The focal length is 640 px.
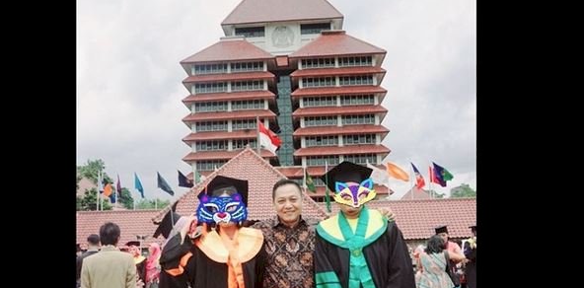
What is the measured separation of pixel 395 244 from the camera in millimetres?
5046

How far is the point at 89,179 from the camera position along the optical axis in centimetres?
5511

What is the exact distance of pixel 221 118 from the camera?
38566 mm

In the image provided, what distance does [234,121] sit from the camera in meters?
38.9

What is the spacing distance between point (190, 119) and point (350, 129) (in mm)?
9635

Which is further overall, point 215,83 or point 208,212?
point 215,83

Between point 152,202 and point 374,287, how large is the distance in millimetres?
42190

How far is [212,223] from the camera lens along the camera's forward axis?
5208 millimetres

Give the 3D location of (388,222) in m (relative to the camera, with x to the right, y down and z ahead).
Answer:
(0.77, 0.62, 5.14)

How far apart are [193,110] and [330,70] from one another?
8.90 meters

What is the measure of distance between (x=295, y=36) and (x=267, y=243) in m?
43.9

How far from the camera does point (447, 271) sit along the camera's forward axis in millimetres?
8963

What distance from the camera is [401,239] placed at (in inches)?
200

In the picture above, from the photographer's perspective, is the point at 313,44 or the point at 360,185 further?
the point at 313,44

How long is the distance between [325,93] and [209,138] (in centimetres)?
766

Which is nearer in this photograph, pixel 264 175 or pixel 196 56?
pixel 264 175

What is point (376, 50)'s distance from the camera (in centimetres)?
4079

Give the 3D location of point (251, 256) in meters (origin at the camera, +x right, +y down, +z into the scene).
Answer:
(-0.32, 0.89, 5.05)

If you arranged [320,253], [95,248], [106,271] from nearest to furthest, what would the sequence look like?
[320,253]
[106,271]
[95,248]

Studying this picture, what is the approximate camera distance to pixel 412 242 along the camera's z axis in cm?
2579

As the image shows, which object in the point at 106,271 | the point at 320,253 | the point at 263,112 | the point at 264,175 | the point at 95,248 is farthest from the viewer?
the point at 263,112

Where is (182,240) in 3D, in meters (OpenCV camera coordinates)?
(-0.90, 0.78, 5.22)

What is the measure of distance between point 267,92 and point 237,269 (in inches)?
1369
